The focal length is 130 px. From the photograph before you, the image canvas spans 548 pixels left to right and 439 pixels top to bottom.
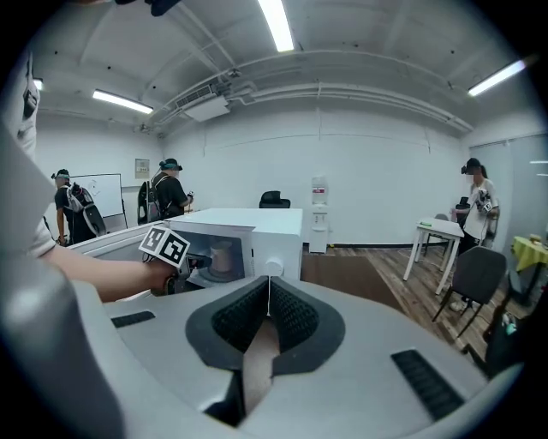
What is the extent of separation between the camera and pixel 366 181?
200.9 centimetres

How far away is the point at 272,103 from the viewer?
7.128ft

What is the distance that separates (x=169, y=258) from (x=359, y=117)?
10.201 feet

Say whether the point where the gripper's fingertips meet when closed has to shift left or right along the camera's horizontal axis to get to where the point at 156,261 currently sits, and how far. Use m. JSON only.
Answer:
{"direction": "left", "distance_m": 0.245}

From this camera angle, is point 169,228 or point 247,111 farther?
point 247,111

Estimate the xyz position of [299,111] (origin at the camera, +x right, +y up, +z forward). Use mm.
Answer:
(516, 1991, 2090)

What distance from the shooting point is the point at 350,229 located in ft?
7.27

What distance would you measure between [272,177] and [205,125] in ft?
7.37

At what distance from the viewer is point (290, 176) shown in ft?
7.68

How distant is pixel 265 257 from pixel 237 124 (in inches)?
120.59

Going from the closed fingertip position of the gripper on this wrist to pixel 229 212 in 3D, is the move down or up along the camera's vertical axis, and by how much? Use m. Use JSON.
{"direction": "up", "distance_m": 0.065}

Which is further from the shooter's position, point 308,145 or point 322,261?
point 308,145

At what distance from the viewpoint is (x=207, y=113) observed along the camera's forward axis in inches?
84.94

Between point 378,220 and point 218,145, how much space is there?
365.8cm

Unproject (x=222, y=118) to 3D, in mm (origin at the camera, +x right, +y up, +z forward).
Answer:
(-1162, 2228, 2486)

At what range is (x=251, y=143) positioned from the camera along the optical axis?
2.42 m

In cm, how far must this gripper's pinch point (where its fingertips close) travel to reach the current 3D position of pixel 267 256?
15.7

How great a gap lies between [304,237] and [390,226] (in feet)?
5.74

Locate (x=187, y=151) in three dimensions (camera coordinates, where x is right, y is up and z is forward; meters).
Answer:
(-2.209, 1.668, 2.843)

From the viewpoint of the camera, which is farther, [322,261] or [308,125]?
[308,125]

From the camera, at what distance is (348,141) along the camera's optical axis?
1.97 metres

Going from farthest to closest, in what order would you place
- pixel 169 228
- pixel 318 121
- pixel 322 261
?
pixel 318 121, pixel 322 261, pixel 169 228

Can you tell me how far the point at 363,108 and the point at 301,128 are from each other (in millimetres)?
1326

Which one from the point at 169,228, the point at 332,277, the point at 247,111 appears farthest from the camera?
the point at 247,111

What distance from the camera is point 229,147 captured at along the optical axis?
255.2 cm

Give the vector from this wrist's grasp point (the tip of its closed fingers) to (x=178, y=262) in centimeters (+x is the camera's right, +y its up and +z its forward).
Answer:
(-20.0, -5.2, 13.3)

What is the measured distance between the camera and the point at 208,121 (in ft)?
8.45
